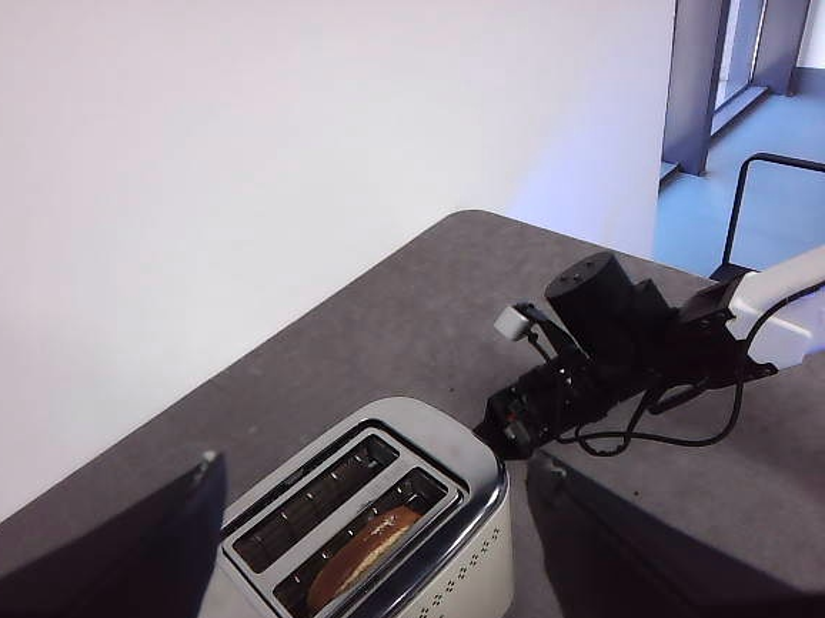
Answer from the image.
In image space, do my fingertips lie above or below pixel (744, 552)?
Above.

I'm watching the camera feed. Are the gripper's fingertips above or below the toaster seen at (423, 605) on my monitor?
Above.

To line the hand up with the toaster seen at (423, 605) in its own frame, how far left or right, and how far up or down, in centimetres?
Right by 3.0 centimetres, then down by 24.6 centimetres.

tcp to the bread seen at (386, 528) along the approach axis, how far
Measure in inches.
10.6 inches.

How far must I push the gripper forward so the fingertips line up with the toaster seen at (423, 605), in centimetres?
23.2 centimetres.

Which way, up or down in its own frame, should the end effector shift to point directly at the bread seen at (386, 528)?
Down.

